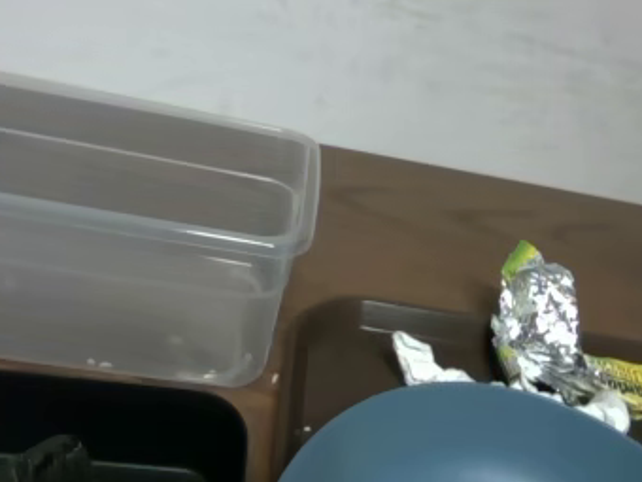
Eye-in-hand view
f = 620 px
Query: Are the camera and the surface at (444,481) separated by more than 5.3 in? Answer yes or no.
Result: Yes
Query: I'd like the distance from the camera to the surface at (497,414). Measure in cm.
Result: 28.2
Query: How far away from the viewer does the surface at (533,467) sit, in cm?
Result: 28.2
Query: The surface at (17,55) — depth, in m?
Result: 0.579
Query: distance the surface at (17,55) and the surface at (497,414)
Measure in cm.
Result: 52.6
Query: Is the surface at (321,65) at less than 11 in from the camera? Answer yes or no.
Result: No
